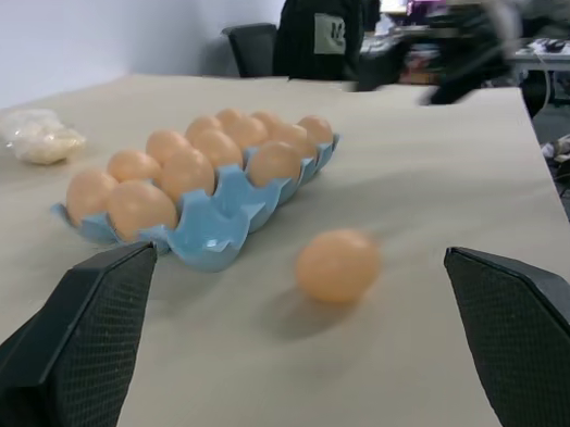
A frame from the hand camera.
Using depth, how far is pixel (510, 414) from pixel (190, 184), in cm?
24.7
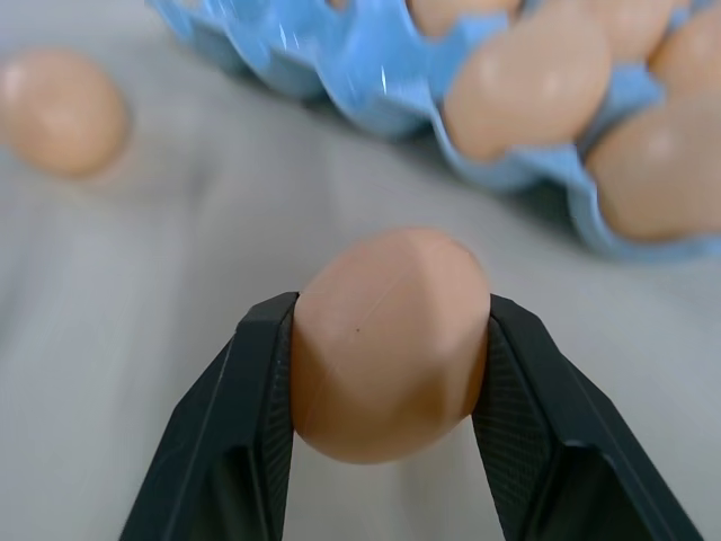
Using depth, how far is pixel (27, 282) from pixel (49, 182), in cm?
5.1
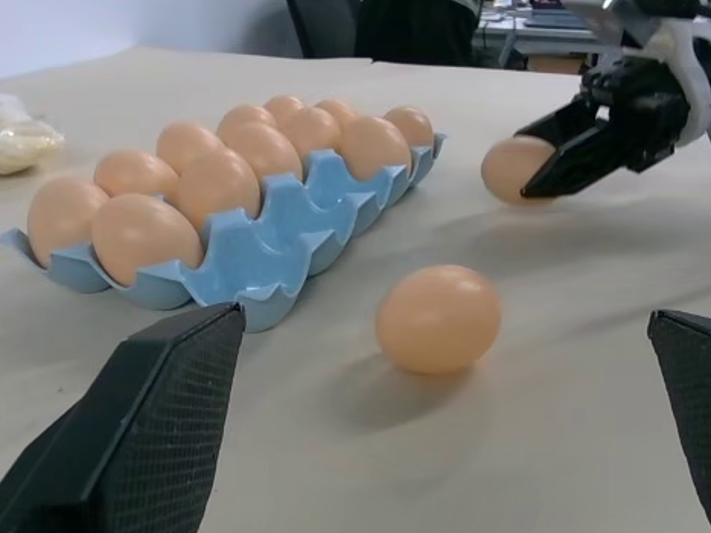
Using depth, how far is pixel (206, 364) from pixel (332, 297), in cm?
18.6
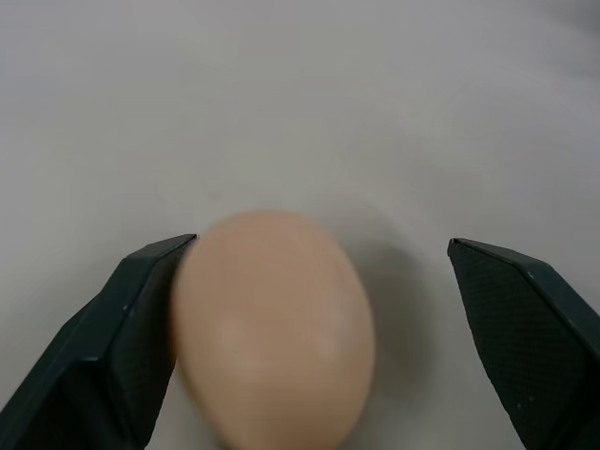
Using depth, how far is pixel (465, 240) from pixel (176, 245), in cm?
7.0
